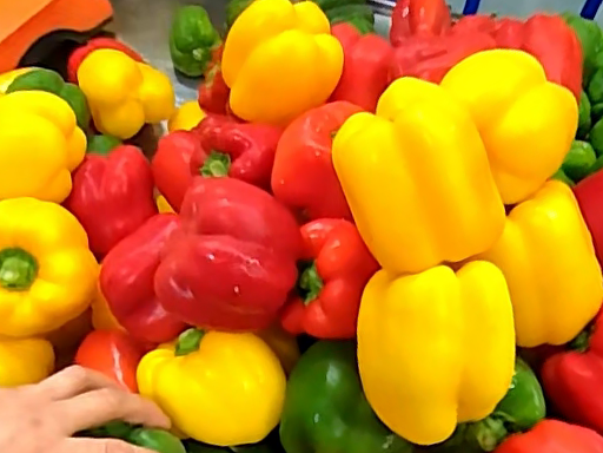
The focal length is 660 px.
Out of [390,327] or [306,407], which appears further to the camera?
[306,407]

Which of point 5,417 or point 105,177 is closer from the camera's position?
point 5,417

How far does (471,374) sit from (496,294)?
0.047 metres

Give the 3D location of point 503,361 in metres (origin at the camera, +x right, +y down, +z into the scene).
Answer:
(0.114, 0.076, 0.375)

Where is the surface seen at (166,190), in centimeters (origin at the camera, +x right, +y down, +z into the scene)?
(-12.4, -3.3, 60.5)

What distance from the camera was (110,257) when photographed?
0.496 metres

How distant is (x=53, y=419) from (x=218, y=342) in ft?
0.383

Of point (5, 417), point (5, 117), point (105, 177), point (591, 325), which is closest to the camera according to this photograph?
point (5, 417)

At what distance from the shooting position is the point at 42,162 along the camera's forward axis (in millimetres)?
529

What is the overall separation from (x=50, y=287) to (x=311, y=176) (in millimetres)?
203

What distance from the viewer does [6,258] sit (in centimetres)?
47.0

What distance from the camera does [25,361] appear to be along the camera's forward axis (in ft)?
1.583

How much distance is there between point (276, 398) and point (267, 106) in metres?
0.234

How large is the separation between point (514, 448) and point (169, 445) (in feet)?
0.680

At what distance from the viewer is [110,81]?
0.709 m

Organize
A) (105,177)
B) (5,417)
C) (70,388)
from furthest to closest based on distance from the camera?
(105,177) → (70,388) → (5,417)

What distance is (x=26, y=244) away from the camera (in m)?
0.469

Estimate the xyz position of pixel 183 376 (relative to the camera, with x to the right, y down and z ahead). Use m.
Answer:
(-0.079, 0.100, 0.441)

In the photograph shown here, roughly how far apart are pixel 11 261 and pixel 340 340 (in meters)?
0.242

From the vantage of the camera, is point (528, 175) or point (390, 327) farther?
point (528, 175)

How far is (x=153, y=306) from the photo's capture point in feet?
1.554

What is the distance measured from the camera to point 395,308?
0.366 m

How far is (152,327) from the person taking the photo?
48.6 cm
